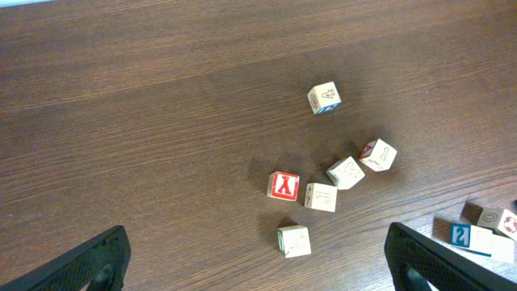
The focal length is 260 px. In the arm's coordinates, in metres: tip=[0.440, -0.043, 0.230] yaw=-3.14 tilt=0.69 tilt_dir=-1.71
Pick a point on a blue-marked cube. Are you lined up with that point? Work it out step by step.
Blue-marked cube: pixel (324, 95)
Where the gripper would land if it went straight down: (235, 216)
Offset right in the picture ≈ 0.109 m
Offset up in the picture ≈ 0.155 m
Picture right, in the arm's axes = (cos(yaw), sin(yaw)) = (cos(-3.14), sin(-3.14)) = (-1.000, -0.002)
Picture up, in the arm's axes = (-sin(yaw), cos(yaw)) = (0.002, -1.000)
Move = offset right × picture right + offset up × picture up = 0.109 × (-1.000, -0.002) + 0.155 × (0.002, -1.000) = (-0.109, -0.155) m
Target = tip + move = (0.440, -0.043) + (-0.109, -0.155) = (0.331, -0.198) m
Length of the move = √((-0.109)² + (-0.155)²) = 0.189 m
Lined up (within 0.02 m)? 0.189 ≥ 0.02, so no
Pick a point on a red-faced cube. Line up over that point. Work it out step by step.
Red-faced cube: pixel (284, 181)
Where the gripper would land if it went straight down: (235, 216)
Offset right in the picture ≈ 0.056 m
Offset up in the picture ≈ 0.042 m
Picture right, in the arm's axes = (cos(yaw), sin(yaw)) = (cos(-3.14), sin(-3.14)) = (-1.000, -0.002)
Picture up, in the arm's axes = (-sin(yaw), cos(yaw)) = (0.002, -1.000)
Move = offset right × picture right + offset up × picture up = 0.056 × (-1.000, -0.002) + 0.042 × (0.002, -1.000) = (-0.056, -0.042) m
Target = tip + move = (0.440, -0.043) + (-0.056, -0.042) = (0.384, -0.085) m
Length of the move = √((-0.056)² + (-0.042)²) = 0.070 m
Lined up already (within 0.02 m)? 0.070 ≥ 0.02, so no
